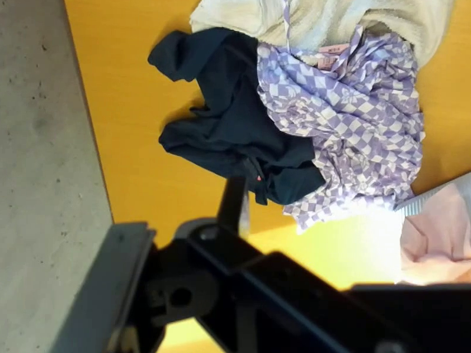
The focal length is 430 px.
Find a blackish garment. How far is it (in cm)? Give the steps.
Location: (228, 140)
Edges: (175, 31), (267, 198)
Size in pixels = √((267 - 175)² + (198 - 31)²) = 191 px
Real size ≈ 28.9 cm
Distance from the camera = focal length × real size / size in pixels = 430 × 28.9 / 191 = 65.1 cm
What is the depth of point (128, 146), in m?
0.75
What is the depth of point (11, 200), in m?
0.58
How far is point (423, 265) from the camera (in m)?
0.61
